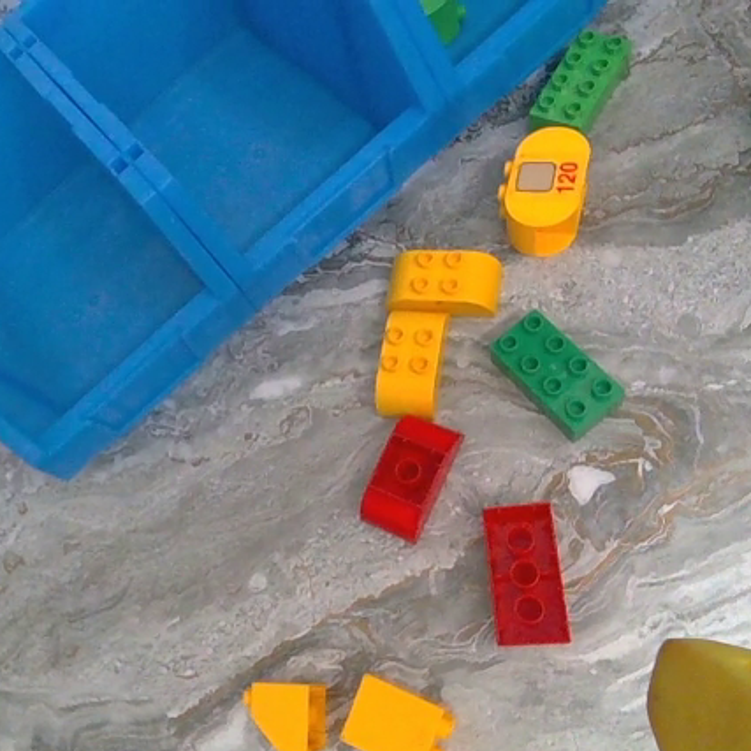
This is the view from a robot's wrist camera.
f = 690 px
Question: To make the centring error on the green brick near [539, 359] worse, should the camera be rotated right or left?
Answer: Left

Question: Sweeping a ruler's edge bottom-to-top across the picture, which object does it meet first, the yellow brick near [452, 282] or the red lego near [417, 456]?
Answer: The red lego

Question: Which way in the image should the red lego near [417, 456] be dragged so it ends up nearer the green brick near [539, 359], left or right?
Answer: Right

